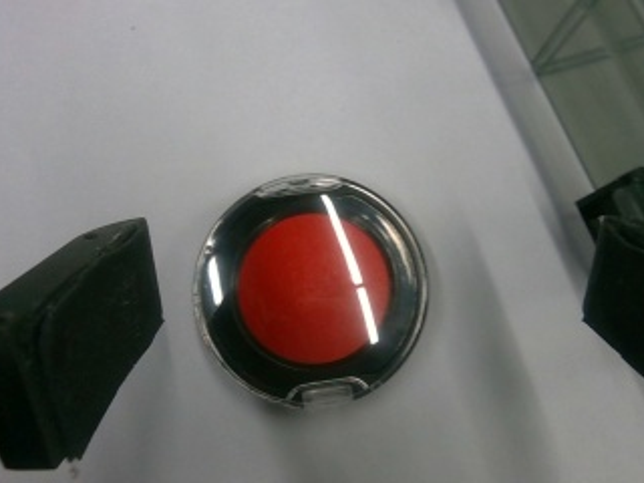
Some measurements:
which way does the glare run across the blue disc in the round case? The disc is red, not blue, and the main glare streak runs from its upper middle down to its lower right.
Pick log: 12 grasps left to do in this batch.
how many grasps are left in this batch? There are 12 grasps left in this batch.
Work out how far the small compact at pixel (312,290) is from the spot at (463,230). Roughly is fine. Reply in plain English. Roughly 2 inches in a straight line.
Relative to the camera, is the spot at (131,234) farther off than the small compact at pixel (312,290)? No.
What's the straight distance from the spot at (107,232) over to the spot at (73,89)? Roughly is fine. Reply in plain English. Around 3 inches, point to point.
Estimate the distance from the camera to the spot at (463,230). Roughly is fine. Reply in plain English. Its depth is about 5 inches.
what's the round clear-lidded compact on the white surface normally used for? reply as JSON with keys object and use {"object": "compact", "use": "holding pressed makeup such as blush or eyeshadow"}
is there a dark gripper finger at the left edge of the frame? Yes, a dark gripper finger shows at the left edge.
